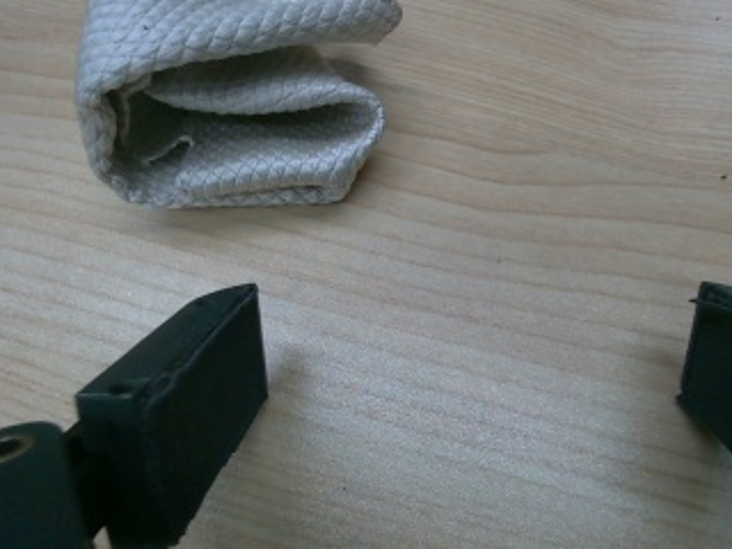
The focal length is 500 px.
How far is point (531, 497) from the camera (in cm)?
8.9
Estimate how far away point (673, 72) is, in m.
0.14
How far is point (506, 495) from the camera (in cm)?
9.0
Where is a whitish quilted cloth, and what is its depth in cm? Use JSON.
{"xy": [227, 124], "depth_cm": 11.9}
